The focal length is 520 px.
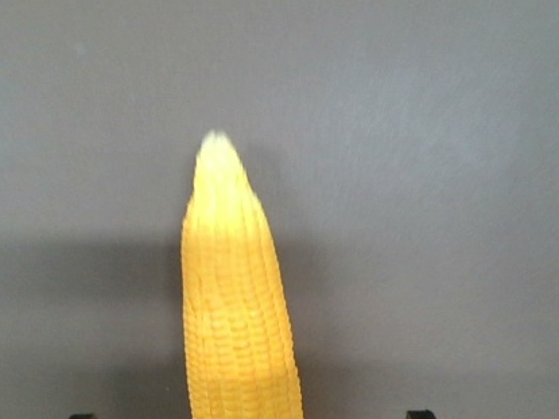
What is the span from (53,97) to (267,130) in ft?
0.34

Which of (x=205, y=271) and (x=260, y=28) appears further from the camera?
(x=260, y=28)

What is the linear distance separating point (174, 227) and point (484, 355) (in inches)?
6.31

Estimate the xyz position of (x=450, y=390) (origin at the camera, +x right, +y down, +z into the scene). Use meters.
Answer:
(0.082, 0.087, 0.246)

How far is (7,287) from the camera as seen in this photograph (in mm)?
252

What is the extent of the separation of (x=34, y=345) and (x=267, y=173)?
14.1 centimetres

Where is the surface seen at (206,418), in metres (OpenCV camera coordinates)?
(-0.030, 0.086, 0.212)

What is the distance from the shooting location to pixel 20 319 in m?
0.25

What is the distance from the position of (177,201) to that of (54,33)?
0.320 ft

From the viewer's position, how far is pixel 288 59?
0.24 m

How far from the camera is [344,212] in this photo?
0.25 m

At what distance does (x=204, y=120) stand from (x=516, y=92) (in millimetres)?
146

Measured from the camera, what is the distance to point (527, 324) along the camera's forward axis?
0.24 metres

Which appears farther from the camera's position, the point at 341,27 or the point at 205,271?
the point at 341,27

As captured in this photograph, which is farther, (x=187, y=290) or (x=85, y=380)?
(x=85, y=380)

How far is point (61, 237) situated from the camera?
0.25m

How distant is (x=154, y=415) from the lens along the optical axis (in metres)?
0.25

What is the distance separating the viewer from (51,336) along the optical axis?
252mm

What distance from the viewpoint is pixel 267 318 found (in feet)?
0.71

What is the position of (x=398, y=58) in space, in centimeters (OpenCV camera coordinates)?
(5.5, -7.0, 24.3)
